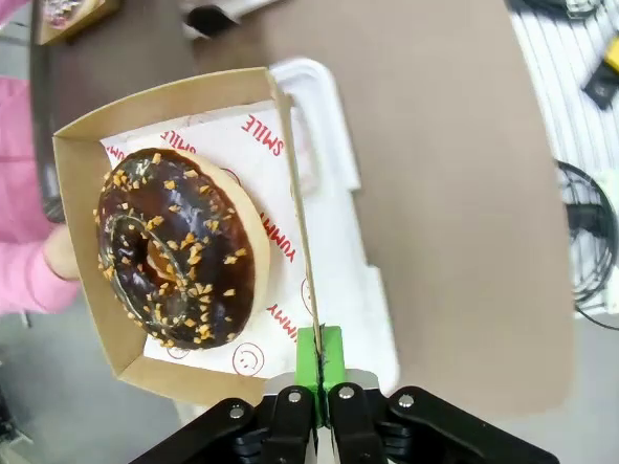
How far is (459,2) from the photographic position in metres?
0.404

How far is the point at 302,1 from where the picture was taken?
47.3 cm

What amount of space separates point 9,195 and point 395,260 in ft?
2.031

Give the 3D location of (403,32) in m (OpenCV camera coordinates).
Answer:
(0.122, -0.258, 0.435)

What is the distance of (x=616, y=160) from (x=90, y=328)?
262.5 cm

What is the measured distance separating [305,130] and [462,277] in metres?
0.276

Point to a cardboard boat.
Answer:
(74,177)

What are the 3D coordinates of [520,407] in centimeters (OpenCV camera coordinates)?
(30.2, 25.2, 44.5)

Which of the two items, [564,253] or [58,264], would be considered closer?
[58,264]

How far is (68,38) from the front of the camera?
36.6 cm

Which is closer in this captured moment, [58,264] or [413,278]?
[58,264]

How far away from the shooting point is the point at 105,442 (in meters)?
2.284

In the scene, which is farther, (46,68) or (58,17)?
(46,68)

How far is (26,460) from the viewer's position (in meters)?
3.194

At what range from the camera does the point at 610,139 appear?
0.473m

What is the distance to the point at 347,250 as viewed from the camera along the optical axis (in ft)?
1.620

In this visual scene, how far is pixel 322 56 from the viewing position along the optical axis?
47.6 cm

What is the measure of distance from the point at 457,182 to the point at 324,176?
0.170m
